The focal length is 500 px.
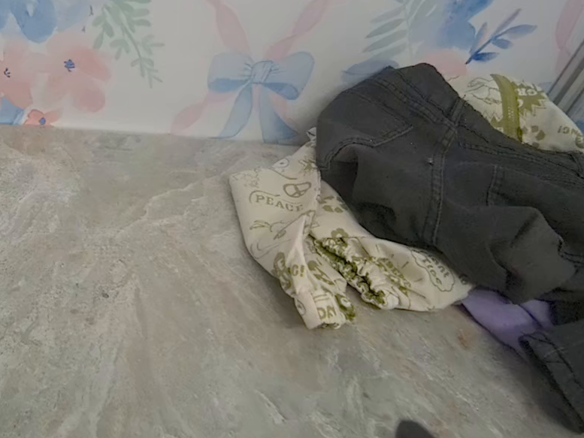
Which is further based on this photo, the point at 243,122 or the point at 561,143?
the point at 561,143

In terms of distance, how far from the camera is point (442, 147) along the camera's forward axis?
0.608m

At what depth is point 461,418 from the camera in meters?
0.442

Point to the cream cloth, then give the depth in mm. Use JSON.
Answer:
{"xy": [291, 228], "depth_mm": 442}

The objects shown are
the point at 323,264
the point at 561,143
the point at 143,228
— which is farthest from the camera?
the point at 561,143

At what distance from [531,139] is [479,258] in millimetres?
281

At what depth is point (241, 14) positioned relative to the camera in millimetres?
569

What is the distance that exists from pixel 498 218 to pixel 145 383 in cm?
33.3

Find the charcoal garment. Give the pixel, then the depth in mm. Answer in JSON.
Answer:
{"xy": [486, 197], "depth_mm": 525}

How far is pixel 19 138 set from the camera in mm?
458

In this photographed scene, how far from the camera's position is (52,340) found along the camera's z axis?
32.1cm

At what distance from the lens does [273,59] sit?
0.628 metres

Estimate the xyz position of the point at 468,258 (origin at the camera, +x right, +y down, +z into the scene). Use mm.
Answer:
(139, 28, 503)

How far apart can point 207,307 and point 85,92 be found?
0.922 feet

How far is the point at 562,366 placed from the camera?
473 mm

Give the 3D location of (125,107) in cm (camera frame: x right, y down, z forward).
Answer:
(-19.5, -12.2, 56.2)

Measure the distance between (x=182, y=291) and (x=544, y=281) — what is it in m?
0.310

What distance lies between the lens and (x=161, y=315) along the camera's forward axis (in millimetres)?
381
